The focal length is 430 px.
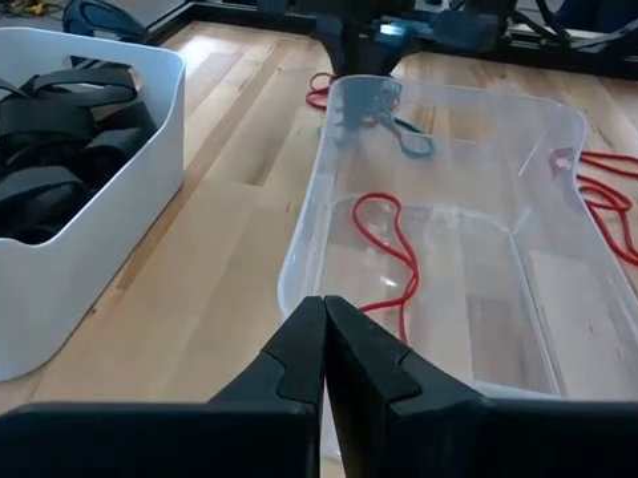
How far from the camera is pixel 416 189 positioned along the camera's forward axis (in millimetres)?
315

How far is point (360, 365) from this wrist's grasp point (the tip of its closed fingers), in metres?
0.04

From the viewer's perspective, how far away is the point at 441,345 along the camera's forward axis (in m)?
0.22

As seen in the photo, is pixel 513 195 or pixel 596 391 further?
pixel 513 195

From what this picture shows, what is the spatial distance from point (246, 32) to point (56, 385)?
47.7cm

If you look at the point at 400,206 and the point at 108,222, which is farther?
the point at 400,206

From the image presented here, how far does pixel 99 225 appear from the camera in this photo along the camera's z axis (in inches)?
7.59

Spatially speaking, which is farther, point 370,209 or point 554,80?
point 554,80

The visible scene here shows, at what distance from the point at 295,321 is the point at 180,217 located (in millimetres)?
201

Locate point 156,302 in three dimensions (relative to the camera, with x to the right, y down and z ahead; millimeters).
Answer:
(-84, 33, 216)

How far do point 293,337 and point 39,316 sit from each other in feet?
0.47

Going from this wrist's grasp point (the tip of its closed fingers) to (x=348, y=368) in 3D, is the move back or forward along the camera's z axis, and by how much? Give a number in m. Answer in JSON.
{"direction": "back", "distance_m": 0.032}

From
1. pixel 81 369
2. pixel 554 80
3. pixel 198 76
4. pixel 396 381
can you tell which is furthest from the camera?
pixel 554 80

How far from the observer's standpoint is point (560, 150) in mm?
251

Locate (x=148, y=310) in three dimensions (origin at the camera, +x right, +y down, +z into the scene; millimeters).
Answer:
(-87, 36, 212)

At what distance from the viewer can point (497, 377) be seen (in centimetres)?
20.7

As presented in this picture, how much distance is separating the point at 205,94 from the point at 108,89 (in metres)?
0.14

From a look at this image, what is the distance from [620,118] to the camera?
44.1cm

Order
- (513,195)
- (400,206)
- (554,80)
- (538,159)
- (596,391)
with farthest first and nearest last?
(554,80) → (513,195) → (400,206) → (538,159) → (596,391)

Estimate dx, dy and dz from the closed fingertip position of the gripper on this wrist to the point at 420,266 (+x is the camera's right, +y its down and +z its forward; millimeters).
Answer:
(57, -4, 147)

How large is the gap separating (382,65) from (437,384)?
0.30 m

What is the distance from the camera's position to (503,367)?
21.2 centimetres

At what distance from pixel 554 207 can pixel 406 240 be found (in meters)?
0.12

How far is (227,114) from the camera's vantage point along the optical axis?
1.220 feet

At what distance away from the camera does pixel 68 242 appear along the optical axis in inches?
6.79

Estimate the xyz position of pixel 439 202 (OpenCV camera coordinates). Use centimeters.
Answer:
(8.3, -2.5, 30.7)

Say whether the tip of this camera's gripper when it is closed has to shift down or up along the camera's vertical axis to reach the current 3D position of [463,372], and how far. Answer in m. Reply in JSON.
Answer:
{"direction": "down", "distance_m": 0.043}
